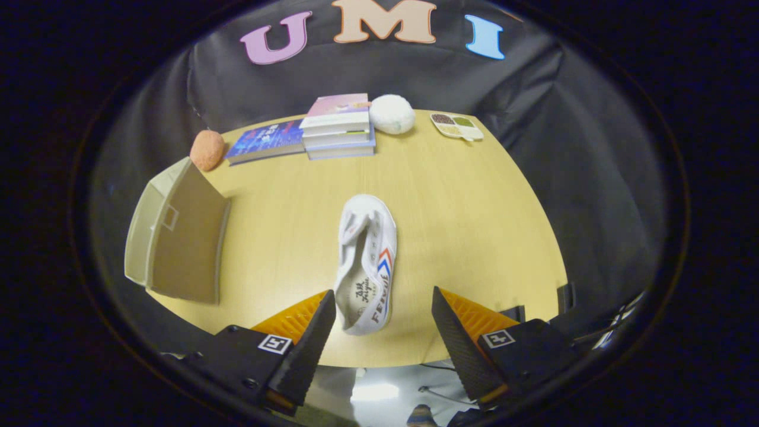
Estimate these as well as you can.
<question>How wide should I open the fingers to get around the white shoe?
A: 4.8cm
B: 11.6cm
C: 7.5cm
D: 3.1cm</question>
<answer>C</answer>
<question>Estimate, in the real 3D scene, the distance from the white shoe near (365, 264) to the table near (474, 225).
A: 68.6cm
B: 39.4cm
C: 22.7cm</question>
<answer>C</answer>
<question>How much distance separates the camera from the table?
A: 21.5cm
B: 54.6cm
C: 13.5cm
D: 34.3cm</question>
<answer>D</answer>
